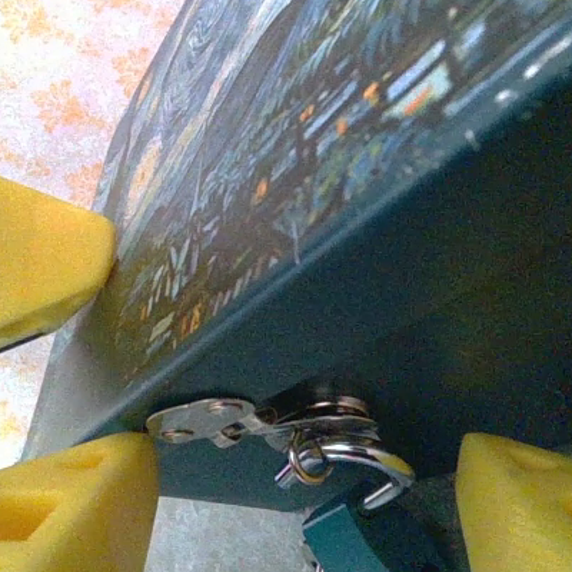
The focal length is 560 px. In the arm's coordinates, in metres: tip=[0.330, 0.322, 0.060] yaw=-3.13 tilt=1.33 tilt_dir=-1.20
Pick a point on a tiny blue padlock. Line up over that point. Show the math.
Tiny blue padlock: pixel (366, 555)
Where the gripper would land: (309, 458)
Error right in the picture ~ -0.014 m (measured parallel to the ground, though from here the point appears right of the landing spot)
Error up in the picture ~ -0.011 m
Picture right, in the arm's axes = (cos(yaw), sin(yaw)) = (cos(-3.13), sin(-3.13)) = (-1.000, -0.012)
Picture up, in the arm's axes = (-sin(yaw), cos(yaw)) = (0.012, -1.000)
Move = error right * picture right + error up * picture up = -0.014 * (-1.000, -0.012) + (-0.011) * (0.012, -1.000) = (0.014, 0.011) m
Target = tip + move = (0.330, 0.322) + (0.014, 0.011) = (0.344, 0.333) m
Length of the move = sqrt(0.014**2 + 0.011**2) = 0.018 m
Lined up before the move (within 0.02 m)? 0.018 < 0.02, so yes
